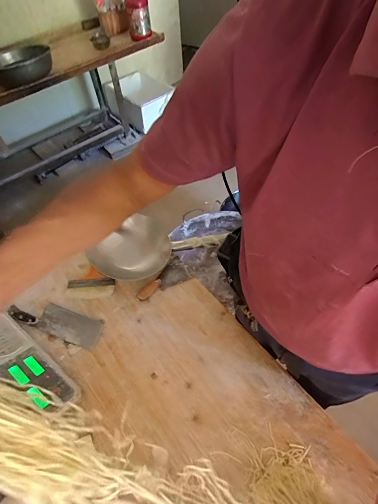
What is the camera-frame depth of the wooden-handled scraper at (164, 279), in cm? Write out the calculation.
Opposite edges: (136, 295), (187, 268)
True size across the line of sight ≈ 16.6 cm
Size in the image = √((187 − 136)² + (295 − 268)²) = 58 px
Focal length ≈ 300 px
Distance from the camera = focal length × true size ÷ size in the image = 300 × 16.6 ÷ 58 = 85.9 cm
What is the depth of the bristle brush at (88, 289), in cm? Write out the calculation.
Opposite edges: (67, 291), (114, 287)
True size across the line of sight ≈ 13.6 cm
Size in the image = √((114 − 67)² + (291 − 287)²) = 47 px
Distance from the camera = focal length × true size ÷ size in the image = 300 × 13.6 ÷ 47 = 86.8 cm
